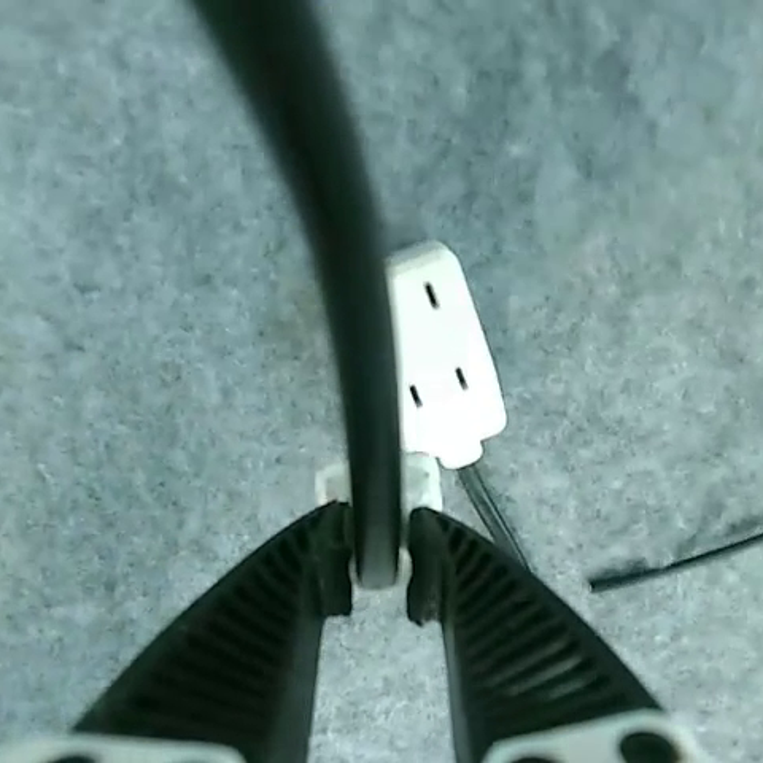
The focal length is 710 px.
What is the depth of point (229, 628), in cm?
9.4
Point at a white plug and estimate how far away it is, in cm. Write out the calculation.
Location: (450, 390)
Edges: (435, 242), (458, 467)
Size in the image = √((458 - 435)² + (467 - 242)²) = 226 px
Actual size ≈ 5.7 cm
Depth = focal length × actual size / size in the image = 710 × 5.7 / 226 = 17.9 cm
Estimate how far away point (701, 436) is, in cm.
21.1
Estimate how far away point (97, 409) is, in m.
0.177
